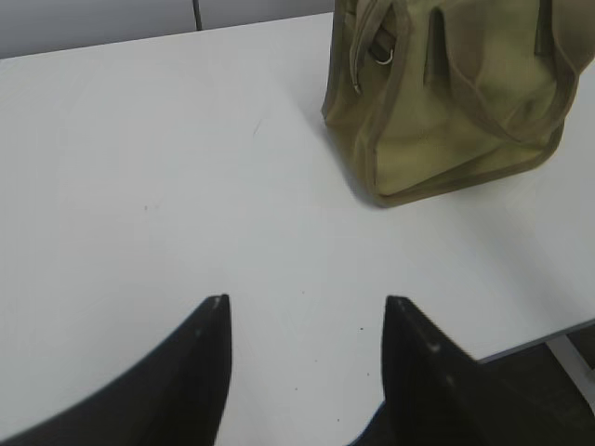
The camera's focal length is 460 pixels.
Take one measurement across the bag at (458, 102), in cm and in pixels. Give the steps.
Physical size ≈ 22.6 cm
Opposite edges: (325, 102), (572, 102)
Size in pixels = 572 − 325 = 247 px
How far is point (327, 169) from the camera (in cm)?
48.2
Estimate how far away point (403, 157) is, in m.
0.418
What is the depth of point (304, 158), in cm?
49.3
